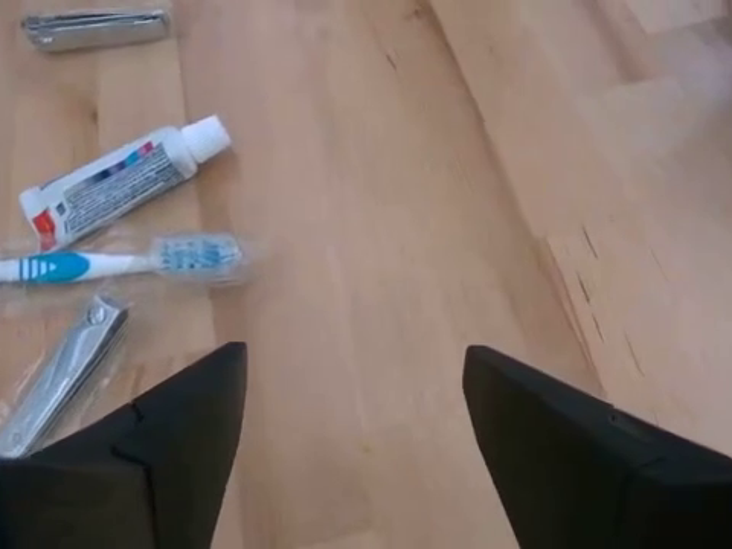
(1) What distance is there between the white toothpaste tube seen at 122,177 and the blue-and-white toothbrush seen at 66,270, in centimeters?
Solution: Best guess: 4.8 centimeters.
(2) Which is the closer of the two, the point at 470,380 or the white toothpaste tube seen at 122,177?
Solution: The point at 470,380 is the nearer one.
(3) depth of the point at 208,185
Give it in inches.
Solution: Roughly 8.9 inches from the viewpoint.
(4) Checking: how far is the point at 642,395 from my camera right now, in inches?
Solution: Its depth is about 7.5 inches.
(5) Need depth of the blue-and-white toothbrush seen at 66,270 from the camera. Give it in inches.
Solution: The depth is 7.9 inches.
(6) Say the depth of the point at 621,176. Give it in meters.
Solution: About 0.227 meters.
